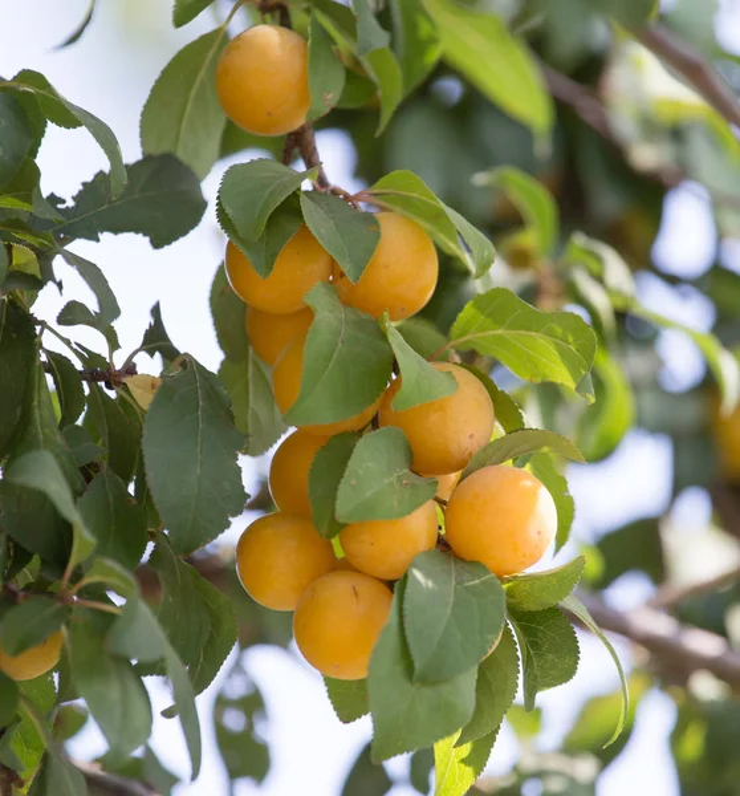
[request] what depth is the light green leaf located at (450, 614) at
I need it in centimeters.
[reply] about 43.7 centimeters
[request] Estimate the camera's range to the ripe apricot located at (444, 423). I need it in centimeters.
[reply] about 48.1 centimeters
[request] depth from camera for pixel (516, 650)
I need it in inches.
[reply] about 18.8 inches
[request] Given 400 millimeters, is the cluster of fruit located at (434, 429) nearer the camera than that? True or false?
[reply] false
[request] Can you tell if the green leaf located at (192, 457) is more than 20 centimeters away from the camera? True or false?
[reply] true
